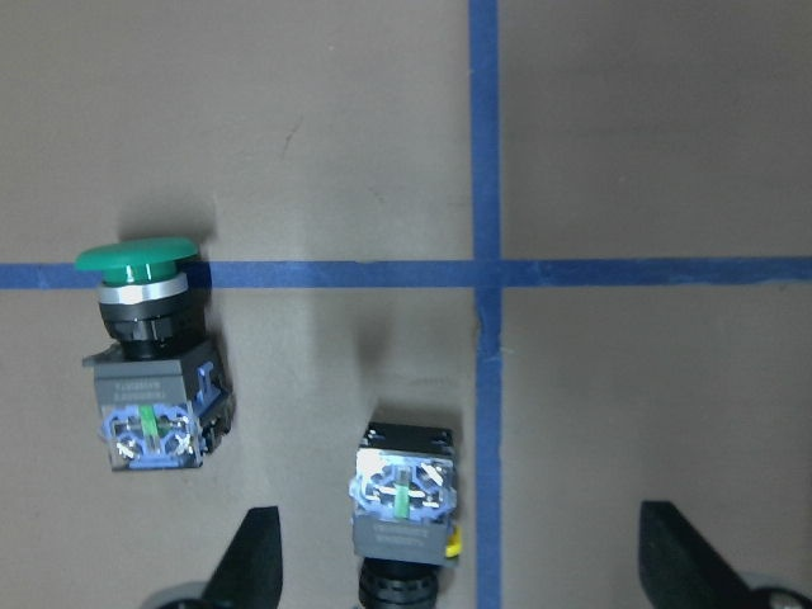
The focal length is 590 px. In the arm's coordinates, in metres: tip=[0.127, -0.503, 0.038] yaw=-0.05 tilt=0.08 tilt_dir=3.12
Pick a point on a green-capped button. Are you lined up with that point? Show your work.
Green-capped button: pixel (142, 260)
Going straight down, the gripper lands at: (456, 462)
Gap right in the picture ≈ -0.101 m
Gap up in the picture ≈ 0.070 m
Picture right, in the arm's axes = (cos(yaw), sin(yaw)) = (cos(-0.05), sin(-0.05)) = (0.999, -0.050)
Picture up, in the arm's axes = (-sin(yaw), cos(yaw)) = (0.050, 0.999)
Move = gap right * picture right + gap up * picture up = -0.101 * (0.999, -0.050) + 0.070 * (0.050, 0.999) = (-0.097, 0.075) m
Target = tip + move = (0.127, -0.503) + (-0.097, 0.075) = (0.030, -0.428) m
Distance to move = sqrt((-0.097)^2 + 0.075^2) = 0.123 m
Lined up (within 0.02 m)? 0.123 >= 0.02, so no
